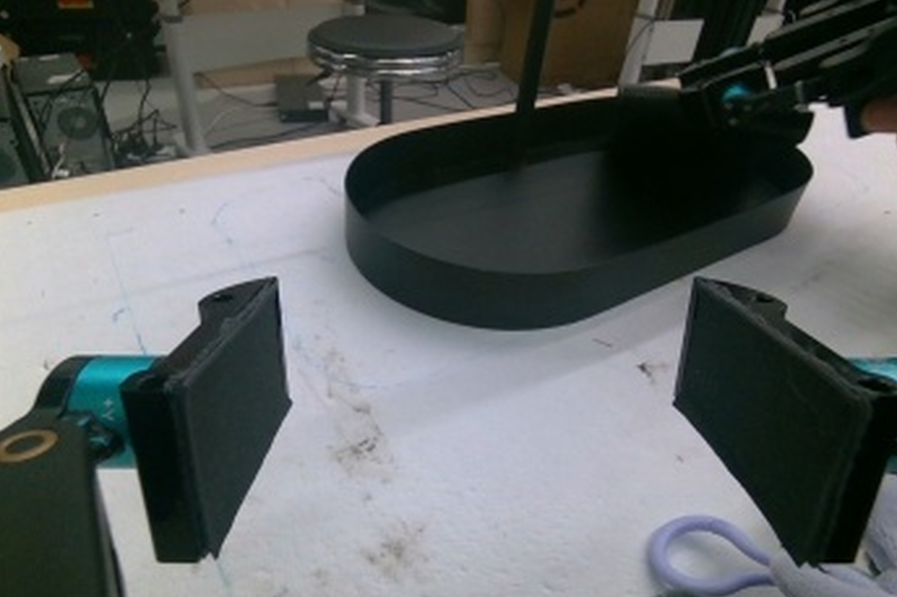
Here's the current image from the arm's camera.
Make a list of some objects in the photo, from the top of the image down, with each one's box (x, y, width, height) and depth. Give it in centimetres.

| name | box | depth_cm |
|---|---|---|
| round black stool | [308, 16, 154, 107] | 103.7 |
| black computer tower | [13, 55, 102, 125] | 130.8 |
| black oval tray | [347, 94, 464, 234] | 33.5 |
| purple loop | [649, 516, 125, 81] | 17.4 |

